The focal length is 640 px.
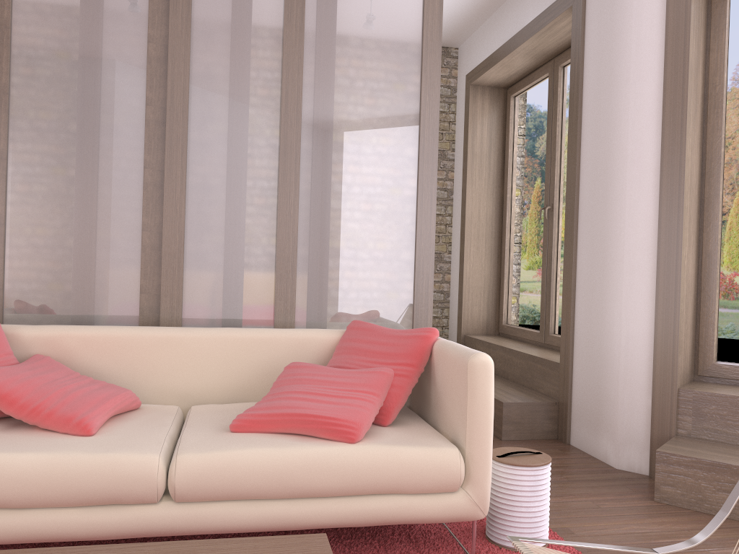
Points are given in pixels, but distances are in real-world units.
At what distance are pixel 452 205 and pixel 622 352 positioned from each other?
305cm

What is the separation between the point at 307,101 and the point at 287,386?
56.6 inches

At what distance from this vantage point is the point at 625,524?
270 cm

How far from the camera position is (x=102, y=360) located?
8.91 feet

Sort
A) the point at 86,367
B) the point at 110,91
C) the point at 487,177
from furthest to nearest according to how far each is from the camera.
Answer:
the point at 487,177 > the point at 110,91 > the point at 86,367

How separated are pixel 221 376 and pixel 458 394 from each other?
1.09m

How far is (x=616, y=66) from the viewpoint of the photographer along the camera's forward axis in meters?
3.60

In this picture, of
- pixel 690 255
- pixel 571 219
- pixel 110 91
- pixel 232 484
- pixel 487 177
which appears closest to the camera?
pixel 232 484

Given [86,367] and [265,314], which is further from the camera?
[265,314]

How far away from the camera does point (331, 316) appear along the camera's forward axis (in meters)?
3.17

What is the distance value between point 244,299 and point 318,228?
50 cm

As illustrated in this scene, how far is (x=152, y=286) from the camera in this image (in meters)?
3.07

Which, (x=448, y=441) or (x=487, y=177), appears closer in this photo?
(x=448, y=441)

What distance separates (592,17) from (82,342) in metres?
3.36

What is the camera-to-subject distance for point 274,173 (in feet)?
10.3

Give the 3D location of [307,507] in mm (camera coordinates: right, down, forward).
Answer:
(-203, 759, 2106)

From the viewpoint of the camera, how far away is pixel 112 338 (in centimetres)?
272

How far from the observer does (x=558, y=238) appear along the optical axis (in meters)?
4.87

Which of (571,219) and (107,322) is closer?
(107,322)

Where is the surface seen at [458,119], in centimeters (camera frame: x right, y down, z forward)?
(86, -152, 618)

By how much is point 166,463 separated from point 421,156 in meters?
1.92

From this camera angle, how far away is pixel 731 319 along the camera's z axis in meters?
3.47

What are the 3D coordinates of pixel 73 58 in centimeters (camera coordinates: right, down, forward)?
(-139, -102, 300)
